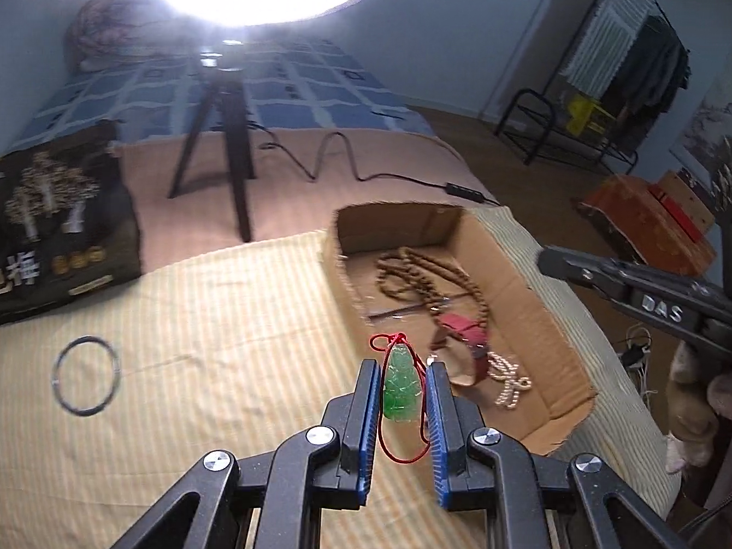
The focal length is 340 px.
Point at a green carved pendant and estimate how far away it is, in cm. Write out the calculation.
Location: (403, 393)
Edges: (401, 421), (404, 344)
Apparent size = √((404 - 401)² + (421 - 344)²) = 77 px
Actual size ≈ 3.0 cm
Distance from the camera = focal length × actual size / apparent size = 340 × 3.0 / 77 = 13.2 cm
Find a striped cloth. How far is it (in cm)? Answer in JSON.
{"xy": [234, 346], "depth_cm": 24.8}
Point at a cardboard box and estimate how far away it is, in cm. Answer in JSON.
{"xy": [525, 334], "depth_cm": 32.8}
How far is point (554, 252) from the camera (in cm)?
19.1
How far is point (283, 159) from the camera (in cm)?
43.8
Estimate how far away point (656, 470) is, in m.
0.30
